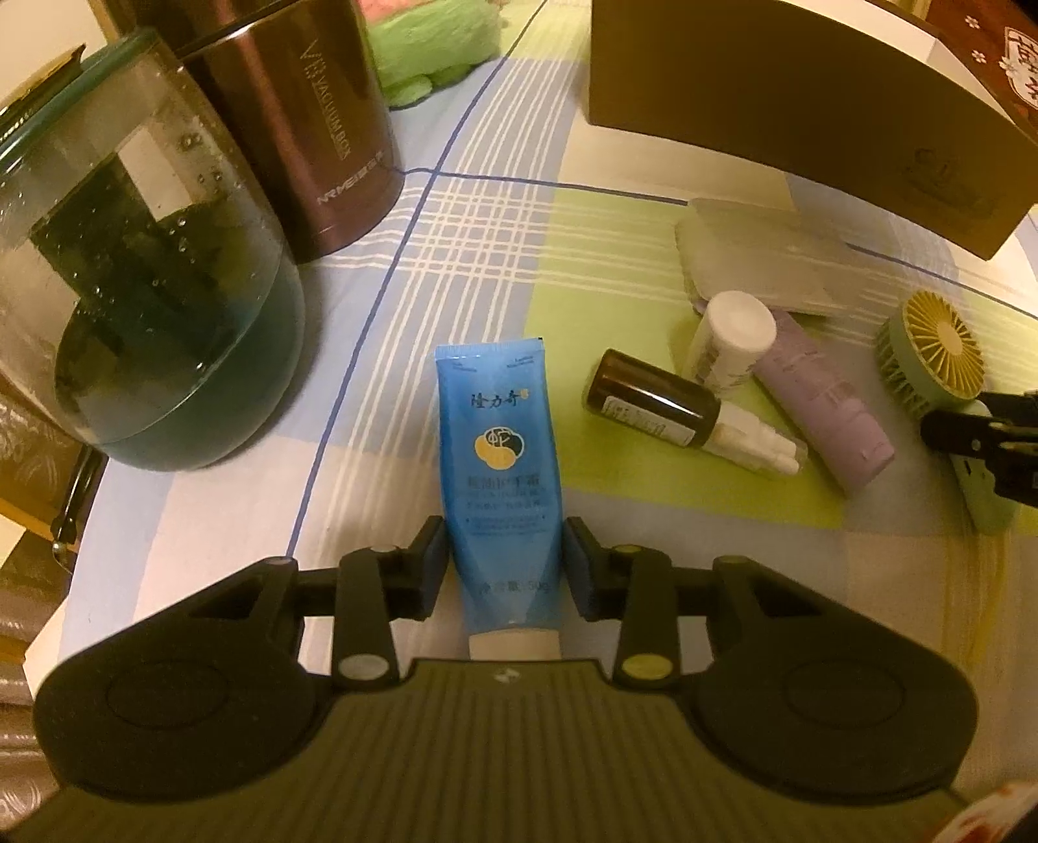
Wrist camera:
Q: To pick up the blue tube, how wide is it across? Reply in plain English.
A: I'd estimate 1.5 inches.
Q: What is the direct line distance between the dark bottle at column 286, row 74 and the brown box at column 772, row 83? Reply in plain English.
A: Around 10.0 inches.
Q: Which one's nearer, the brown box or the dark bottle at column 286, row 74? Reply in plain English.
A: The dark bottle is in front.
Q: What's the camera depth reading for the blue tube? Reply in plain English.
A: About 6.0 inches from the camera.
